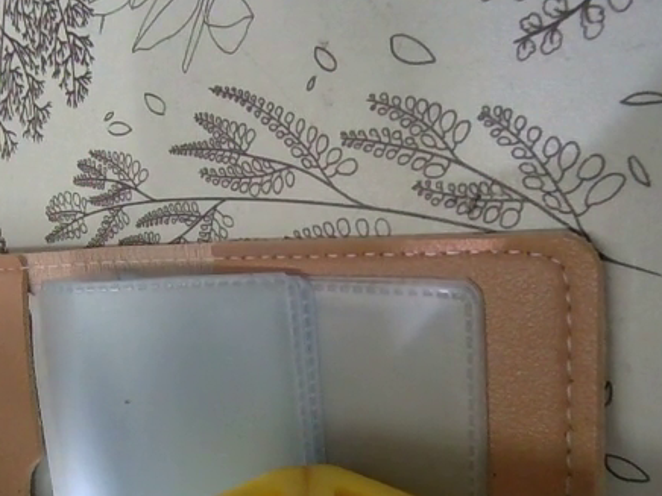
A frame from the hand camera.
[INFO] sensor-to-sleeves at (175,392) distance: 98 mm
[INFO] viewer distance to the point at (510,428): 79 mm
[INFO] the point at (113,317) z distance from camera: 101 mm
[INFO] the point at (173,81) observed depth: 102 mm
[INFO] depth to the point at (609,484): 76 mm
[INFO] measured depth of the point at (307,317): 90 mm
